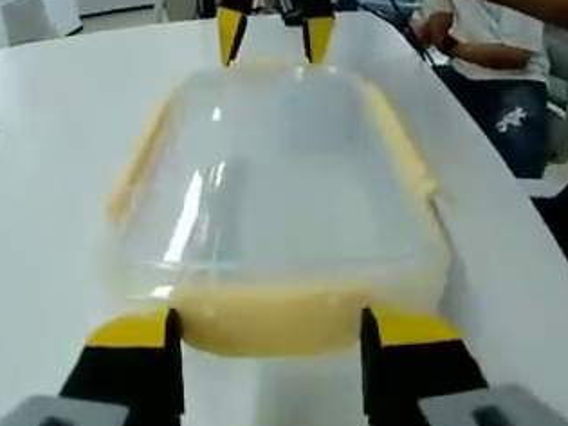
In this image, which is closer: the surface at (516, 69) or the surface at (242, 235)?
surface at (242, 235)
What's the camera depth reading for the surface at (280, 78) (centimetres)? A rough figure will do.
26
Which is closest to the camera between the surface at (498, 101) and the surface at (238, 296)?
surface at (238, 296)
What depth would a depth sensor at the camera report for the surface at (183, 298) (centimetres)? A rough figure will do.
12
